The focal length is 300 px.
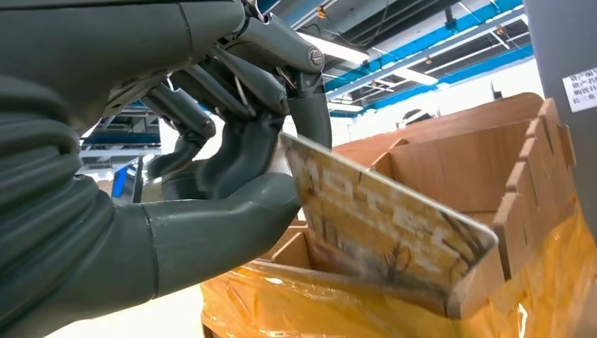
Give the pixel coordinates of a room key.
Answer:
(384, 221)

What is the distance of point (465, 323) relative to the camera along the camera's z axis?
0.233 feet

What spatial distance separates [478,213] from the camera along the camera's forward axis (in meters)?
0.172
